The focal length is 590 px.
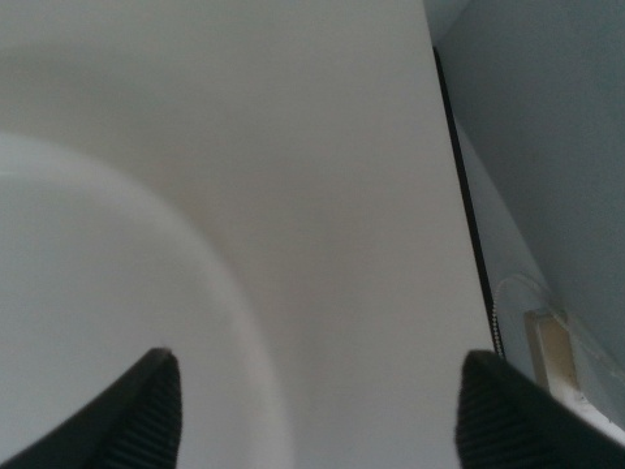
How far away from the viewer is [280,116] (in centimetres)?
17.3

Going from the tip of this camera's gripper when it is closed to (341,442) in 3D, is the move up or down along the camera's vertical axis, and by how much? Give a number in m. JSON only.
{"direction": "down", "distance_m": 0.031}

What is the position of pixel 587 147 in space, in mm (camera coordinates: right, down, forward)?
(165, -52, 361)

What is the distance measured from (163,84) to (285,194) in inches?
1.93

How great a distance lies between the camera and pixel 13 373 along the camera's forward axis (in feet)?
0.593

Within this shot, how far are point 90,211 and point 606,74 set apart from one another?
28.5 centimetres

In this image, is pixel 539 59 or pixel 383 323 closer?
pixel 383 323

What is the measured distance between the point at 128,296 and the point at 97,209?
0.028 metres

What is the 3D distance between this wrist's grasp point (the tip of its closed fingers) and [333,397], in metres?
0.062

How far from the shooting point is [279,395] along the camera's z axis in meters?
0.177

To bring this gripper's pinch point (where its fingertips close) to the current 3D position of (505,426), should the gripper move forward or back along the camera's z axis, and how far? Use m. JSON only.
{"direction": "back", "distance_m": 0.023}

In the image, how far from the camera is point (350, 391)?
0.178 metres

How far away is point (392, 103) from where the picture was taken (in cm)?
17.2

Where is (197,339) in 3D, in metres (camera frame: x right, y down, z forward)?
(-0.035, 0.032, 0.177)

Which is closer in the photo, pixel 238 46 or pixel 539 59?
pixel 238 46

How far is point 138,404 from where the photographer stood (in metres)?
0.091

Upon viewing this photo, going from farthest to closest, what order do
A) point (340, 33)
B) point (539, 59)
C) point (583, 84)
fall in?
1. point (539, 59)
2. point (583, 84)
3. point (340, 33)

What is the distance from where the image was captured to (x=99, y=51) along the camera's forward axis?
174mm

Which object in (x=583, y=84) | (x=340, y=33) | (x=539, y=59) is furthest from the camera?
(x=539, y=59)

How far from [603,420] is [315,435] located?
28.3 cm

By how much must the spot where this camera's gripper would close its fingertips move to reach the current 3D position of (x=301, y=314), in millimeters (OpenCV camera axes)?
(-5, -7, 58)

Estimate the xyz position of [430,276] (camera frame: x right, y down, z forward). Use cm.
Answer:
(3.5, 1.2, 17.5)

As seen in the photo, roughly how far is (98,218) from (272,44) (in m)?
0.073

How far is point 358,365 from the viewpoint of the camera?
0.582 ft

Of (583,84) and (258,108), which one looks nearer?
(258,108)

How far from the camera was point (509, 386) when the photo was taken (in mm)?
99
